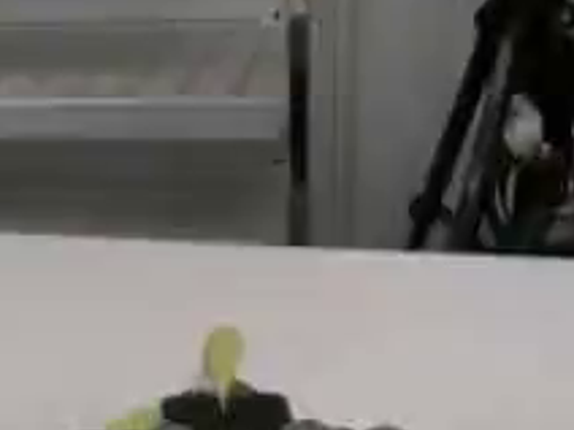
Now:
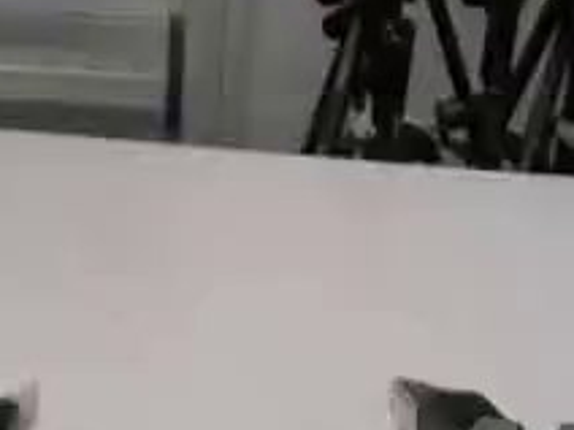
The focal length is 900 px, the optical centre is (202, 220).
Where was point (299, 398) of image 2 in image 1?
out of view
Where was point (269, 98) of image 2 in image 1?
[387, 99]
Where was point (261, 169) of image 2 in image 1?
[505, 287]
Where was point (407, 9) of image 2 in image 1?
out of view
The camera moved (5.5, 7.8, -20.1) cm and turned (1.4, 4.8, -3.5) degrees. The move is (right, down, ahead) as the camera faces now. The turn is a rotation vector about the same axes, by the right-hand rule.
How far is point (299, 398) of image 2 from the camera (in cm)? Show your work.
In image 1: out of view, so can't triangulate
Depth by eye ≈ 33.5 cm
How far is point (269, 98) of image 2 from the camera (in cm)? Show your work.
In image 1: (387, 99)
Lens distortion: small
Without the rotation = (387, 99) rotated by (-1.4, -4.8, 3.5) degrees = (315, 132)
Shift in x = 315 - 269 = 46 px
Pixels from centre = 315 - 202 = 113 px
Depth = (focal length · move right - pixels from centre · move ahead) / shift = (900 · 5.5 - 113 · (-20.1)) / 46 = (4950 - (-2271.3)) / 46 = 7221.3 / 46 = 157.0 cm
